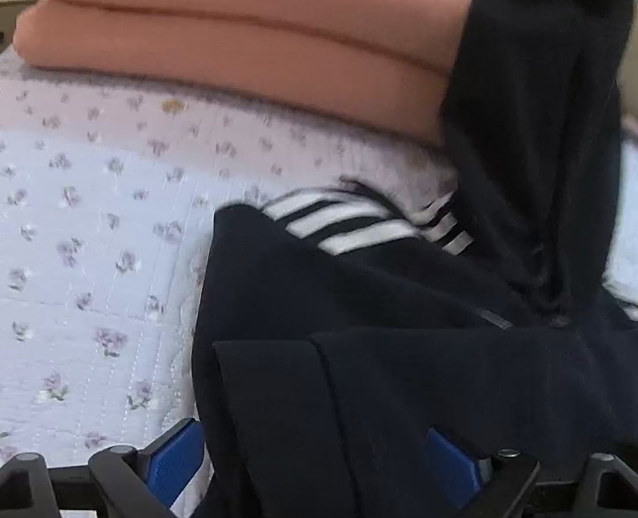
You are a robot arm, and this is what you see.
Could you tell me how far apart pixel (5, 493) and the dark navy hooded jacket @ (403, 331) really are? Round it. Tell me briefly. About 0.21 metres, straight-line.
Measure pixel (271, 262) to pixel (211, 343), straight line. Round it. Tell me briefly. It's about 0.06 metres.
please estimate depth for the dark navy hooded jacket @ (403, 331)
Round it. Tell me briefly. I'd say 0.24 metres.
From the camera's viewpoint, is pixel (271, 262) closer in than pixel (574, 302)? yes
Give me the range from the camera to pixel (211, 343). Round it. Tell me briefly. 0.20 metres.
